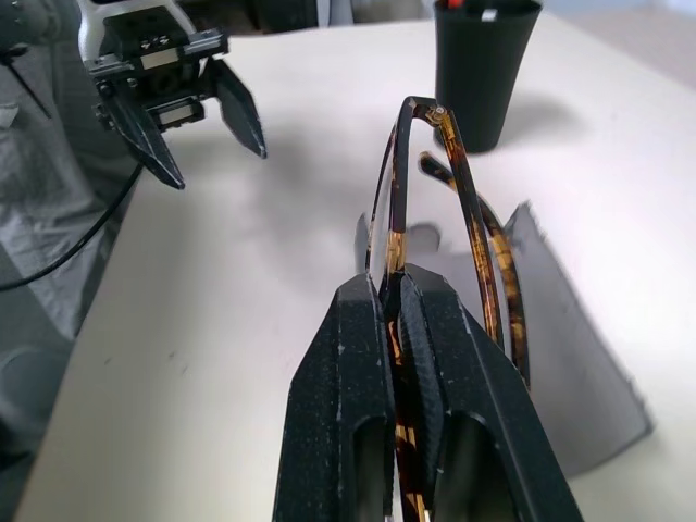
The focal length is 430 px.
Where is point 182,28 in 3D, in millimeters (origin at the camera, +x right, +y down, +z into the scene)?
(-93, -131, 241)

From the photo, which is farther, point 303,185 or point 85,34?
point 303,185

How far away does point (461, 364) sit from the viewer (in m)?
0.063

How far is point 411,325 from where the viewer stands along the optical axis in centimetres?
7.4

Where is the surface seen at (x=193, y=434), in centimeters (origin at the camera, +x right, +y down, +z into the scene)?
(-7.6, 8.7, 21.2)

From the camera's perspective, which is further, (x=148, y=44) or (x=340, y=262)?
(x=340, y=262)

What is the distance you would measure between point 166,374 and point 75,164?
84.3 centimetres

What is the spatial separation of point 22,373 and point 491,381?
44.7cm

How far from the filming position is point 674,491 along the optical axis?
0.173 metres

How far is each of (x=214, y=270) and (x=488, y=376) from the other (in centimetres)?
26.0

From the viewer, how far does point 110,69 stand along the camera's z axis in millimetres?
223

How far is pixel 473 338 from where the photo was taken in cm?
6.7

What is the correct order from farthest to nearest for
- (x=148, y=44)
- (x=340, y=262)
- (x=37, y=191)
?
(x=37, y=191), (x=340, y=262), (x=148, y=44)

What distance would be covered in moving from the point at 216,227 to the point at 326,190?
0.094 m

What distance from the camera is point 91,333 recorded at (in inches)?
10.34

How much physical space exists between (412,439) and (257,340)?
19.6 cm

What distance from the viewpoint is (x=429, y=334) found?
67mm

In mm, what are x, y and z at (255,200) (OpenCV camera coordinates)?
(-75, -49, 355)

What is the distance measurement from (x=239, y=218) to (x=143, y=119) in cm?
13.0

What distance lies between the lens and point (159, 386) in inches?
9.16

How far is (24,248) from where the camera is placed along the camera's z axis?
38.05 inches

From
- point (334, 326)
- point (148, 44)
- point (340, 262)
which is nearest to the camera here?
point (334, 326)

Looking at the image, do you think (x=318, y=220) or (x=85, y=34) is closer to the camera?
(x=85, y=34)
